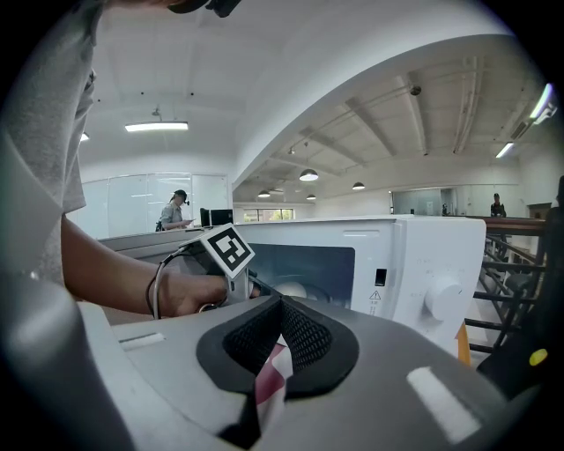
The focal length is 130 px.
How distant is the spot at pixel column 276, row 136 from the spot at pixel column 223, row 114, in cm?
Approx. 205.9 cm

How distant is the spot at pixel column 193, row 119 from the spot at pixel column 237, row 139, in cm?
Approx. 122.8 cm

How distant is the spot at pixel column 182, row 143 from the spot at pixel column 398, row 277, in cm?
Approx. 421.5 cm

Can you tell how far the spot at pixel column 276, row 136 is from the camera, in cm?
Approx. 162.6 cm

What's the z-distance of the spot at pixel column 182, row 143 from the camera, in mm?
Approx. 2567 mm

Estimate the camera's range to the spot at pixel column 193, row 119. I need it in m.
Approx. 2.318 m

